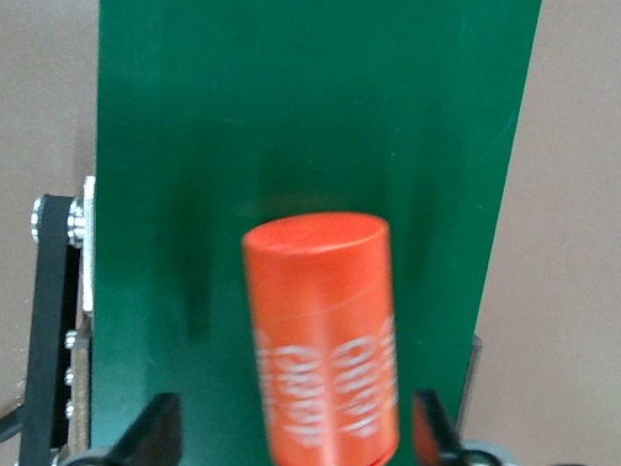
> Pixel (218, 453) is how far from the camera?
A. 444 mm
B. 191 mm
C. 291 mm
B.
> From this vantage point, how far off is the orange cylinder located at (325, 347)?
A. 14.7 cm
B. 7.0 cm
A.
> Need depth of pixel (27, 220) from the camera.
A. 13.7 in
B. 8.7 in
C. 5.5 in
B.
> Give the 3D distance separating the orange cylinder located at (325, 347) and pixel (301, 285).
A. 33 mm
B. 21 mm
B.
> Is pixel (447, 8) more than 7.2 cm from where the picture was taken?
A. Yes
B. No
A.
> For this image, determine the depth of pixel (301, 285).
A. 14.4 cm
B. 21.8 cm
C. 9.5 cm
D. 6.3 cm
A.
